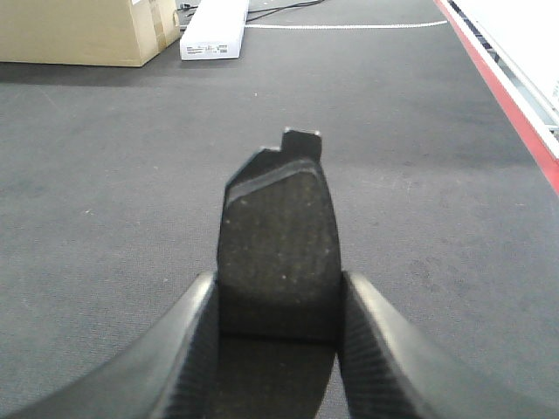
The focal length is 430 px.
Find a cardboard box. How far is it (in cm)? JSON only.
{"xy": [93, 32], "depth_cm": 99.2}
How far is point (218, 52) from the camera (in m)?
1.044
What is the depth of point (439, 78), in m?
0.902
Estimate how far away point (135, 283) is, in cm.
47.0
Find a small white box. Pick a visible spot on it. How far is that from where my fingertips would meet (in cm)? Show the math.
Where the fingertips would meet: at (279, 303), depth: about 12.0 cm
Small white box: at (212, 37), depth: about 104.6 cm
Forward = object depth - fingertip depth = 104.6 - 12.0 = 92.6 cm
Right of the fingertips: about -16.1 cm
Down from the fingertips: about -41.5 cm
Straight-line distance = sqrt(forward^2 + right^2 + down^2) = sqrt(92.6^2 + (-16.1)^2 + (-41.5)^2) = 102.7 cm
